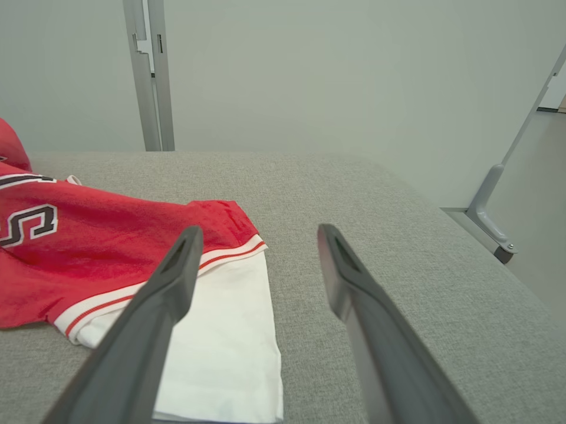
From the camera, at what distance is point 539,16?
0.697 meters

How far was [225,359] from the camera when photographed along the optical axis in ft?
0.601

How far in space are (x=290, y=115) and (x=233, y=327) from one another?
625 millimetres

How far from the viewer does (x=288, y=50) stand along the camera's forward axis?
65.0cm

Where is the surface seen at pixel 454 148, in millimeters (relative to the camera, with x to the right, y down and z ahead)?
(482, -179, 872)

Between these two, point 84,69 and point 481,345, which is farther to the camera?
point 84,69

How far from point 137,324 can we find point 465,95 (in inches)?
36.71

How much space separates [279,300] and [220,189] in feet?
0.545

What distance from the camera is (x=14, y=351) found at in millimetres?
159

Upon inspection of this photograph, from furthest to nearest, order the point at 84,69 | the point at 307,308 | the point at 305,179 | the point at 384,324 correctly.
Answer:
the point at 84,69
the point at 305,179
the point at 307,308
the point at 384,324

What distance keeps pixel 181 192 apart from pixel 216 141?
44.6 cm

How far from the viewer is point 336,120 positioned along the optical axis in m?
0.763

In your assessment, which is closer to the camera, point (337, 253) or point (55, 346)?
point (337, 253)

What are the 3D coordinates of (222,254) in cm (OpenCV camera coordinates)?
(-4.9, 3.5, 23.5)

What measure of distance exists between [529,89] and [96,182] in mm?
1024

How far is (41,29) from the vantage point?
0.517 m

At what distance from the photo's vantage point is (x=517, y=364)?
0.226 meters

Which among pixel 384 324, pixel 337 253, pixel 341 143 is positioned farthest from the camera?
pixel 341 143

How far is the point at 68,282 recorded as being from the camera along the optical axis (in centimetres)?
19.3

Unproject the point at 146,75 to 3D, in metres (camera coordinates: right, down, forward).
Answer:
(-0.303, -0.305, 0.614)

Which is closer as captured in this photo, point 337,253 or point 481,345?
point 337,253

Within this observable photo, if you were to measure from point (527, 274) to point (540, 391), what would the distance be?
40.87 inches

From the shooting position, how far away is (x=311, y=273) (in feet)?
0.844
